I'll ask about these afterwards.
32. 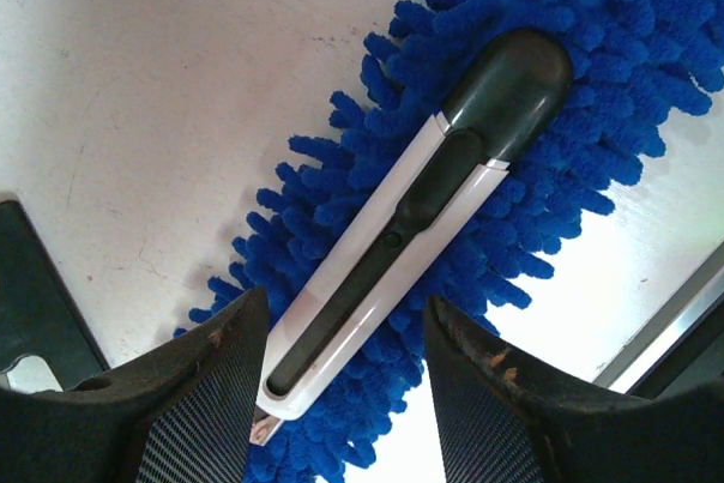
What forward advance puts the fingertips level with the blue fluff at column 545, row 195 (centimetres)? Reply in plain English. It's 1.9 centimeters.
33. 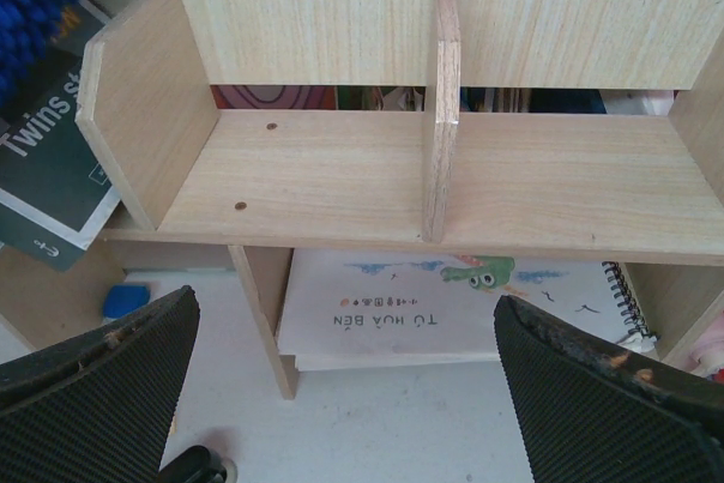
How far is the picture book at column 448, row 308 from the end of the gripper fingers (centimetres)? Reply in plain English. Estimated at 25.8 centimeters.
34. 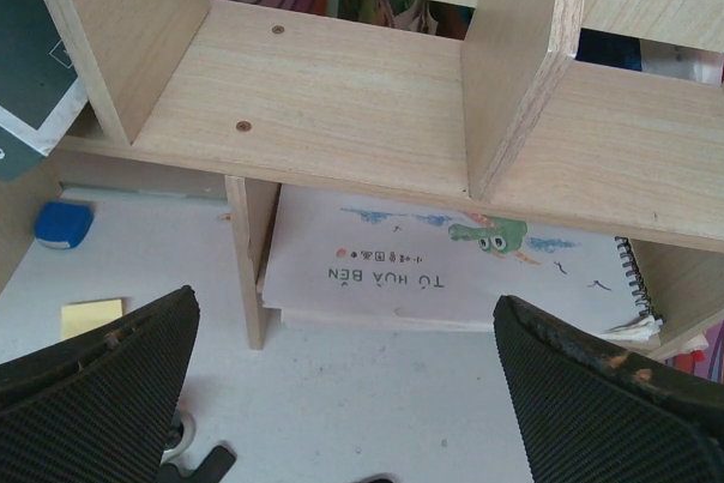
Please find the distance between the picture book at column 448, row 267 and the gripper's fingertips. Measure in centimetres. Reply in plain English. Something like 21.8 centimeters.
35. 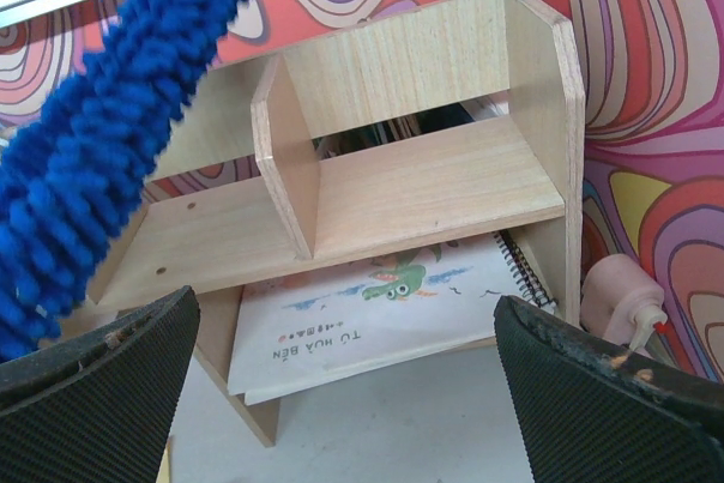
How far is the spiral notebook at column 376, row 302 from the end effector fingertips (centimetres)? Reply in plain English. Close to 30.7 centimeters.
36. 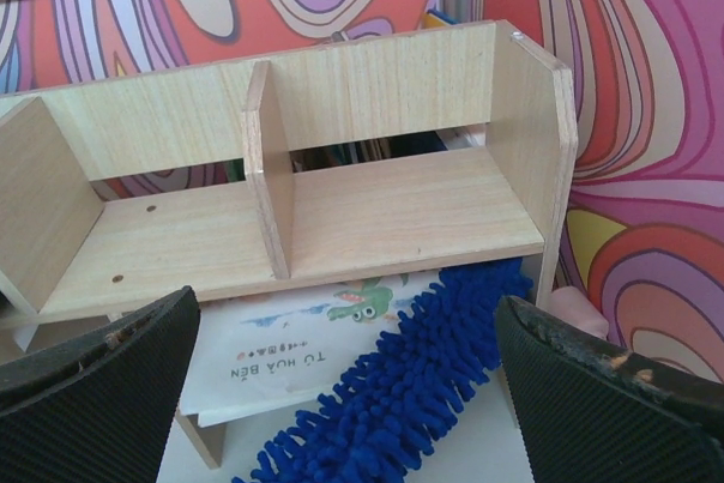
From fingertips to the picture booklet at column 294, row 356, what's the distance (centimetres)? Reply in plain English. Distance is 28.9 centimeters.
